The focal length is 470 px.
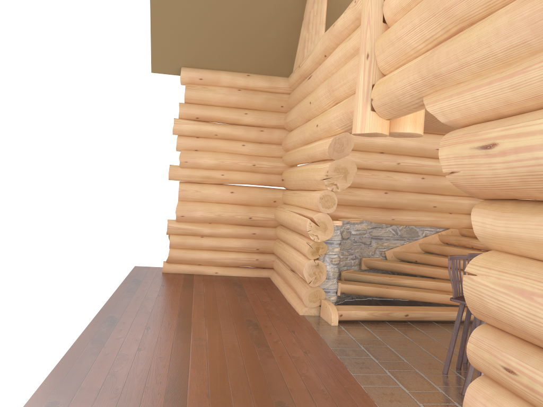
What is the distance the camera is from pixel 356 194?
8647 millimetres

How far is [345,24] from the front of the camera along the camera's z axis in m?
6.28

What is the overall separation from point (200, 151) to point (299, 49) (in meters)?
2.98

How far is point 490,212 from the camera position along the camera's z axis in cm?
295

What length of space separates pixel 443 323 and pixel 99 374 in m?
5.26

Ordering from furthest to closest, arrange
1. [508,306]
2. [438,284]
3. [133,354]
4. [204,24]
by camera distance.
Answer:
1. [204,24]
2. [438,284]
3. [133,354]
4. [508,306]

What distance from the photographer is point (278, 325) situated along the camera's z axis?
263 inches

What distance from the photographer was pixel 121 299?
7.56 metres

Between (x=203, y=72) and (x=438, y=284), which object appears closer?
(x=438, y=284)

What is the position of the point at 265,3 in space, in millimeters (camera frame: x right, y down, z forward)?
(-119, -3896, 9176)

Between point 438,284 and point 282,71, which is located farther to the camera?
point 282,71

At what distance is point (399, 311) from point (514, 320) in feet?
16.1

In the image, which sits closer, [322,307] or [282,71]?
[322,307]

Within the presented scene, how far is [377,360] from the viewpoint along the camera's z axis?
554 centimetres

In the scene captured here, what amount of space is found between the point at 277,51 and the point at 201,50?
1562mm

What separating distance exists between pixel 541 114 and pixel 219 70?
8308mm

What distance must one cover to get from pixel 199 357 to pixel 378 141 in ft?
17.1

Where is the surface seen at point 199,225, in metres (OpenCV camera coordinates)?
(-1.54, 0.47, 10.11)

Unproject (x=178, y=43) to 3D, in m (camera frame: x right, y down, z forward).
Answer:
(-1.90, -3.27, 9.58)

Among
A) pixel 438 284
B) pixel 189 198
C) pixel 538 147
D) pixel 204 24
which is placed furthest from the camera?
pixel 189 198

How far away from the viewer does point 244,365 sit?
16.7 ft

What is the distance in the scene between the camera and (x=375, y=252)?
8.88m

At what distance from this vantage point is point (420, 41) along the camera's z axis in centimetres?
402
